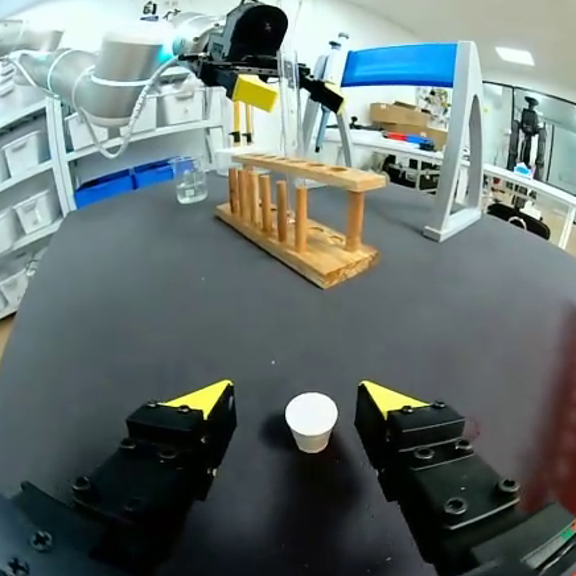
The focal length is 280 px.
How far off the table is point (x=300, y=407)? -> 25 mm
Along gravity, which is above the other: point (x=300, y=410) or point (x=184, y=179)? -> Point (x=184, y=179)
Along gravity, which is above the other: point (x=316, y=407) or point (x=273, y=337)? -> Point (x=316, y=407)
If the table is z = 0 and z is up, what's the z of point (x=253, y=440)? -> 0 mm
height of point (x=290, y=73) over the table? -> 181 mm
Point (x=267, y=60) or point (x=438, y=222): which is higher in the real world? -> Point (x=267, y=60)
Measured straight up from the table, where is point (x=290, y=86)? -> 167 mm
